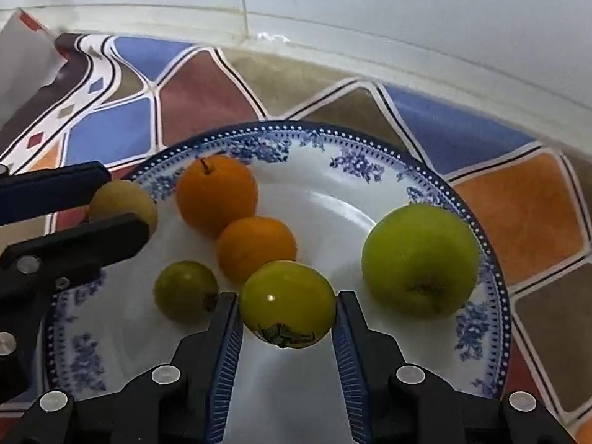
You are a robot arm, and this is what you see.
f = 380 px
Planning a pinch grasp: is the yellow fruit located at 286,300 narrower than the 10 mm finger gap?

no

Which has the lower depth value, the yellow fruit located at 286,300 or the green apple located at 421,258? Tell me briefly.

Looks like the yellow fruit.

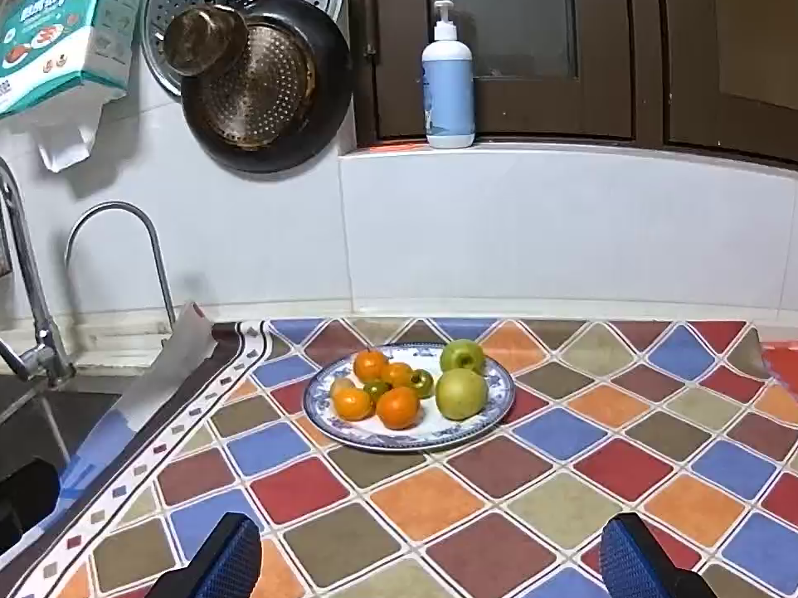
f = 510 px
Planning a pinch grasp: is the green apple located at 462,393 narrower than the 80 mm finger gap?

yes

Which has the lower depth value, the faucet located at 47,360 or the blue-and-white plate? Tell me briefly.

Looks like the blue-and-white plate.

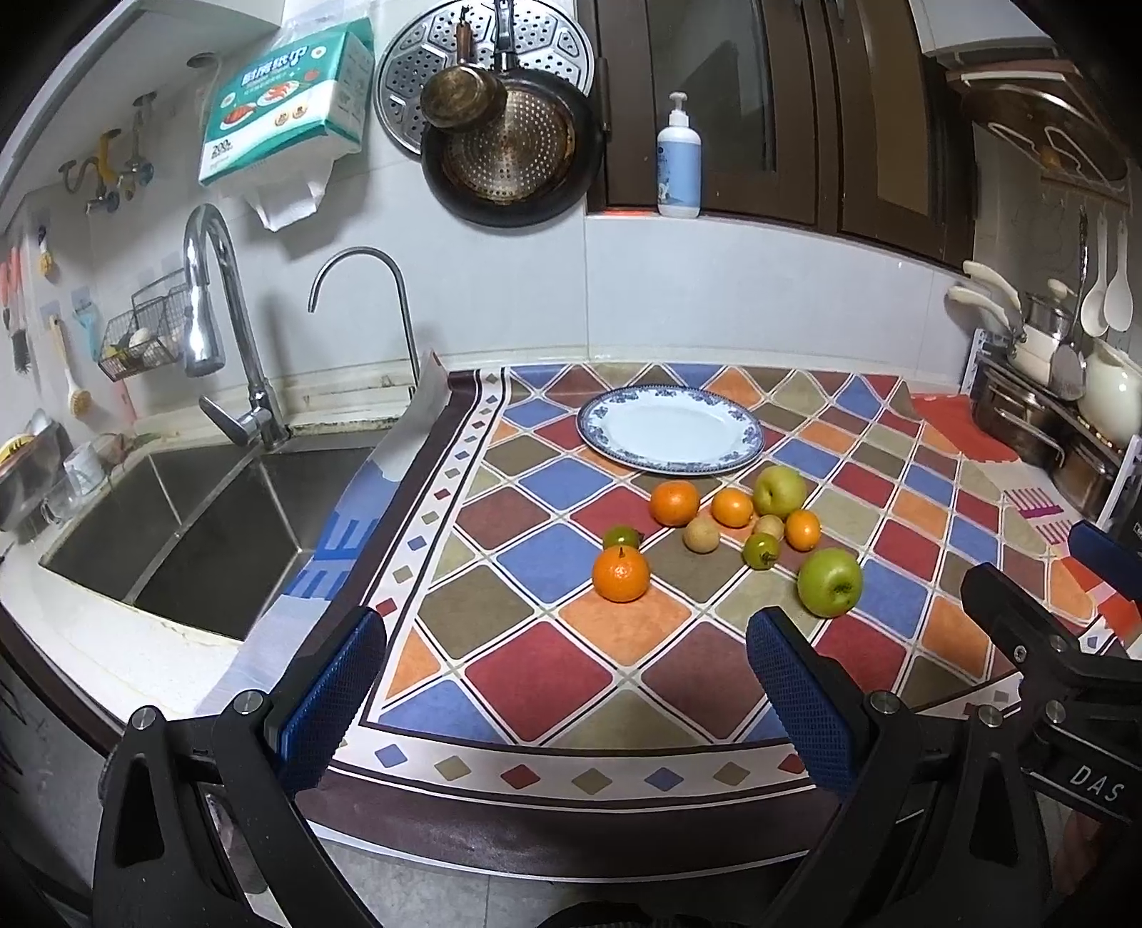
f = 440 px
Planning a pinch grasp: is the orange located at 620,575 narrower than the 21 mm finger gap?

no

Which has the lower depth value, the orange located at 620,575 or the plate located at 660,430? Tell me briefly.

Looks like the orange.

